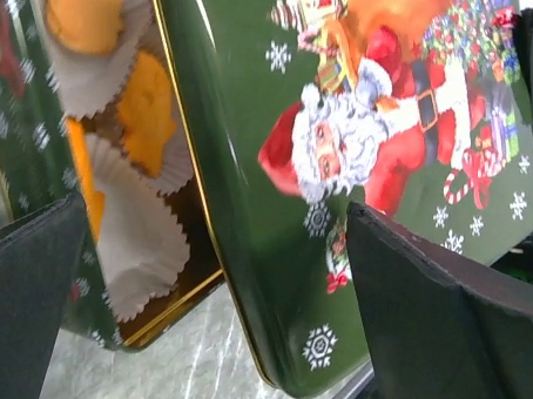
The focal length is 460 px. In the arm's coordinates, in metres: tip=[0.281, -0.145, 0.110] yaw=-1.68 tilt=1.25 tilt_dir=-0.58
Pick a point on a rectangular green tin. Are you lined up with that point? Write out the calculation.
Rectangular green tin: pixel (24, 177)
Where the gripper would land, going straight down: (213, 208)
Error right in the picture ≈ -0.022 m
Error up in the picture ≈ 0.012 m
Picture right, in the arm's axes = (cos(yaw), sin(yaw)) = (cos(-1.68), sin(-1.68)) = (-0.109, -0.994)
Picture up, in the arm's axes = (-sin(yaw), cos(yaw)) = (0.994, -0.109)
Move = error right × picture right + error up × picture up = -0.022 × (-0.109, -0.994) + 0.012 × (0.994, -0.109) = (0.014, 0.021) m
Target = tip + move = (0.281, -0.145) + (0.014, 0.021) = (0.295, -0.124) m
Distance to move = √(0.014² + 0.021²) = 0.025 m
Lined up (within 0.02 m)? 0.025 ≥ 0.02, so no
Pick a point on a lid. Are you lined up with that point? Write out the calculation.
Lid: pixel (342, 74)
Where the gripper would land, going straight down: (213, 208)
Error right in the picture ≈ 0.023 m
Error up in the picture ≈ 0.045 m
Picture right, in the arm's axes = (cos(yaw), sin(yaw)) = (cos(-1.68), sin(-1.68)) = (-0.109, -0.994)
Picture up, in the arm's axes = (-sin(yaw), cos(yaw)) = (0.994, -0.109)
Move = error right × picture right + error up × picture up = 0.023 × (-0.109, -0.994) + 0.045 × (0.994, -0.109) = (0.042, -0.028) m
Target = tip + move = (0.281, -0.145) + (0.042, -0.028) = (0.323, -0.173) m
Distance to move = √(0.042² + (-0.028)²) = 0.050 m
Lined up (within 0.02 m)? 0.050 ≥ 0.02, so no
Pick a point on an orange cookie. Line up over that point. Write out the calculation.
Orange cookie: pixel (83, 7)
Where the gripper would land, going straight down: (213, 208)
Error right in the picture ≈ -0.003 m
Error up in the picture ≈ 0.087 m
Picture right, in the arm's axes = (cos(yaw), sin(yaw)) = (cos(-1.68), sin(-1.68)) = (-0.109, -0.994)
Picture up, in the arm's axes = (-sin(yaw), cos(yaw)) = (0.994, -0.109)
Move = error right × picture right + error up × picture up = -0.003 × (-0.109, -0.994) + 0.087 × (0.994, -0.109) = (0.087, -0.007) m
Target = tip + move = (0.281, -0.145) + (0.087, -0.007) = (0.368, -0.152) m
Distance to move = √(0.087² + (-0.007)²) = 0.087 m
Lined up to begin with (within 0.02 m)? 0.087 ≥ 0.02, so no
